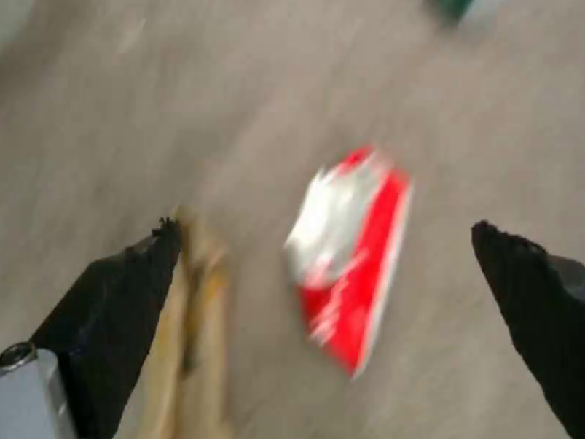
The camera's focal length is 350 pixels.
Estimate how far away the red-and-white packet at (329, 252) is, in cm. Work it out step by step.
Real span ≈ 10.4 cm
Edges: (286, 241), (393, 270)
Apparent span = √((393 − 286)² + (270 − 241)²) = 111 px
Depth = focal length × real span / apparent span = 350 × 10.4 / 111 = 32.8 cm
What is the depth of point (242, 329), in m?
0.32
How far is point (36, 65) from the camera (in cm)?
32.8
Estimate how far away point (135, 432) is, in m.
0.28
